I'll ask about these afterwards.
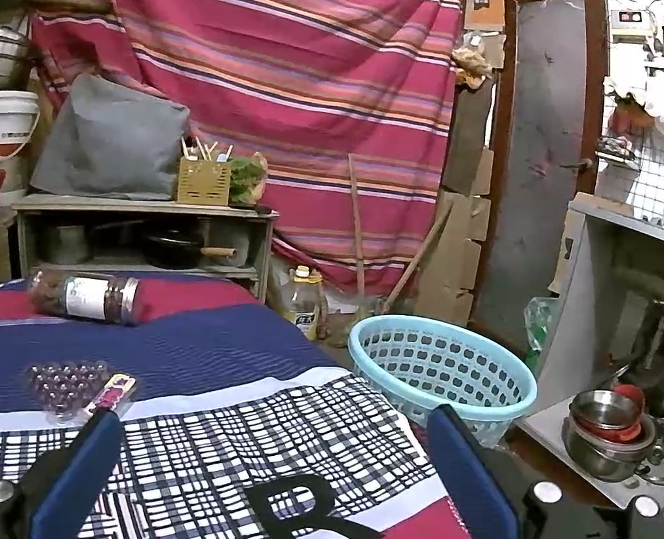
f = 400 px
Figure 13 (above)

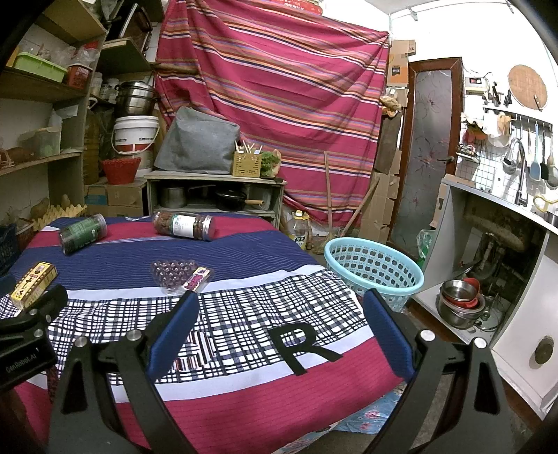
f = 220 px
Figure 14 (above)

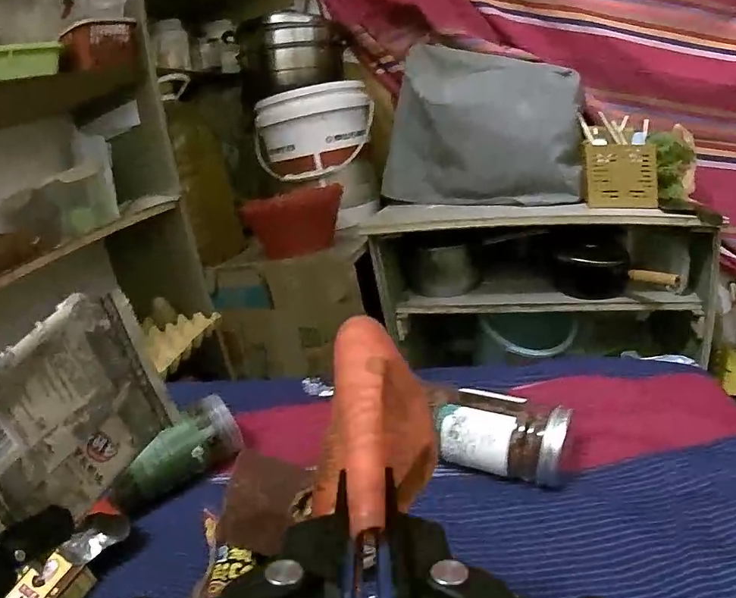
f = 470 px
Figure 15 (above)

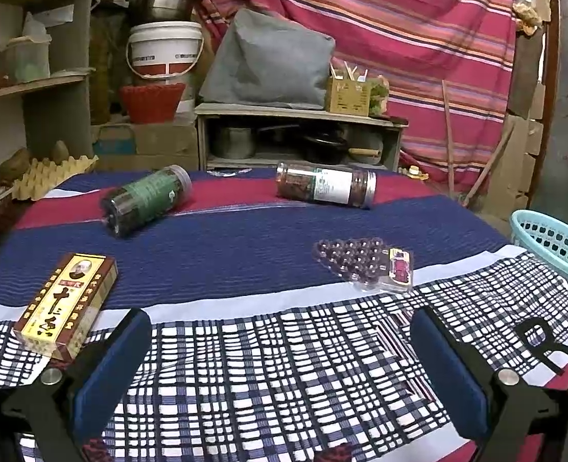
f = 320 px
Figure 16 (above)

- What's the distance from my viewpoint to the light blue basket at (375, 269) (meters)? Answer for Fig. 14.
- Around 0.57m.
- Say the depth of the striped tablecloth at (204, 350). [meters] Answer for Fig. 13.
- Around 0.41m.
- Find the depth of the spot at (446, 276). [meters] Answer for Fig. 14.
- Around 1.07m.
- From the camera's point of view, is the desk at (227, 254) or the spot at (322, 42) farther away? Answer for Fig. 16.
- The spot at (322, 42).
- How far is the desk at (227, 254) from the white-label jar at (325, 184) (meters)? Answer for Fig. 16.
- Around 0.19m.
